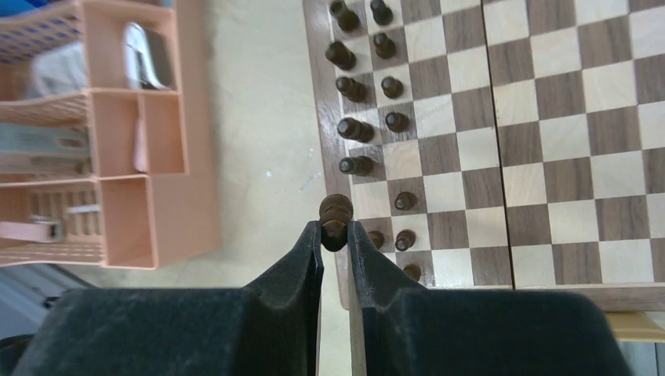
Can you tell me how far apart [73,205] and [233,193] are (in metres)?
0.248

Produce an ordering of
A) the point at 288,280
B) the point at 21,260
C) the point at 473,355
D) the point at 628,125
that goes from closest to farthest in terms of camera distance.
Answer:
the point at 473,355, the point at 288,280, the point at 628,125, the point at 21,260

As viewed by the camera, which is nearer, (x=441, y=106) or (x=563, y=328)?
(x=563, y=328)

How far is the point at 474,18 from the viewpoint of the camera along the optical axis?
0.255 m

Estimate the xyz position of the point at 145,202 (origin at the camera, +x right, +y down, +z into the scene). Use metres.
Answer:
(-0.197, 0.009, 0.344)

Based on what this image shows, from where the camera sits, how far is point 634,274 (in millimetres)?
235

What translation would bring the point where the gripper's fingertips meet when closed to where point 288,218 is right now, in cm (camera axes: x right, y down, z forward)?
(-5.0, 1.0, 19.8)

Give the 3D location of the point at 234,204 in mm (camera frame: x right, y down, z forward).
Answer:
(-113, 11, 368)

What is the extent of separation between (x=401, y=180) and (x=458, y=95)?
0.260 feet

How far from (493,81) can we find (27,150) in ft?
1.507

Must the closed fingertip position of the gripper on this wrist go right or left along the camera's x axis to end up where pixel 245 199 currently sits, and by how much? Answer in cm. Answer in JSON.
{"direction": "left", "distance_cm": 9.8}

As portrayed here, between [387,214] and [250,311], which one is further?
[387,214]

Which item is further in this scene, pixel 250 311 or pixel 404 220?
pixel 404 220

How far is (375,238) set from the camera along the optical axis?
0.935 ft

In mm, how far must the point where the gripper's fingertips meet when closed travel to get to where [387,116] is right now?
144

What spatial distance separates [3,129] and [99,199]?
14.2 centimetres

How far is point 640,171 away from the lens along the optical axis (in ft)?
0.752

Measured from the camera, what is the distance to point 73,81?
390mm

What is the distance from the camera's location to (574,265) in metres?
0.246

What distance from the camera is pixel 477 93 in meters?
0.258

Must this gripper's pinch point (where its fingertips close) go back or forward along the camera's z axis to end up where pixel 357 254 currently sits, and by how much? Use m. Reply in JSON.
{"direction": "back", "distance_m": 0.048}

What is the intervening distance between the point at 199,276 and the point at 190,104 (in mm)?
192

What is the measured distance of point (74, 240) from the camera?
1.447 feet

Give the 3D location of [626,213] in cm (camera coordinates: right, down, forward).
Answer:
(19.9, 1.4, 23.4)

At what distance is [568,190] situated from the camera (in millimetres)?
244

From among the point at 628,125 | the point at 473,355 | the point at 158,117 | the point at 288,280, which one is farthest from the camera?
the point at 158,117

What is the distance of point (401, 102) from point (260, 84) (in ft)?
0.498
